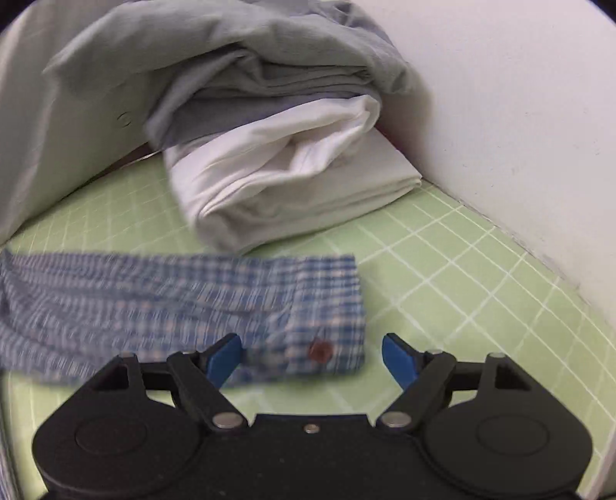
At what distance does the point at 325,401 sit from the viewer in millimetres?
169

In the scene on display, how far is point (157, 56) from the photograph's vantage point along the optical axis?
15.9 cm

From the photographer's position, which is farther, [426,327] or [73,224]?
[73,224]

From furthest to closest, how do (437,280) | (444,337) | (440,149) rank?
(440,149) > (437,280) > (444,337)

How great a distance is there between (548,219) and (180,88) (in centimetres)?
39.5

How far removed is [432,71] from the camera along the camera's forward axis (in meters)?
0.250

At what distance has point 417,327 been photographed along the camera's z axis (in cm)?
20.6

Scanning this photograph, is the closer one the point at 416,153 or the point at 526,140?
the point at 526,140

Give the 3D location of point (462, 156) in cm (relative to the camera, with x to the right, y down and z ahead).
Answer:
(17.7, -12.9, 28.9)

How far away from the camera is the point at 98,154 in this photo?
0.322 meters

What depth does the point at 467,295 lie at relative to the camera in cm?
22.6

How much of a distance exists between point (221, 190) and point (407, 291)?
0.173 meters

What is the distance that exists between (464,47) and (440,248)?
22.5 cm

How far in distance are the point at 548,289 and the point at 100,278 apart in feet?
1.501

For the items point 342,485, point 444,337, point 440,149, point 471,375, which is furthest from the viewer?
point 440,149

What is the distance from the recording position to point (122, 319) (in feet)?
0.648

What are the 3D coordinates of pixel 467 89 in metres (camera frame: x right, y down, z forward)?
(0.166, -0.191, 0.232)

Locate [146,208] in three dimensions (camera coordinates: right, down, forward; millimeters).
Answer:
(-227, -76, 332)

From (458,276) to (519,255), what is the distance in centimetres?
10.0

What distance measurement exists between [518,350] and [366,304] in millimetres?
138

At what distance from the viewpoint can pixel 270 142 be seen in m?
0.217

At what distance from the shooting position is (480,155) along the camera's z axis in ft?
0.886

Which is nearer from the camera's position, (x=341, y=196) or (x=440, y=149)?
(x=341, y=196)
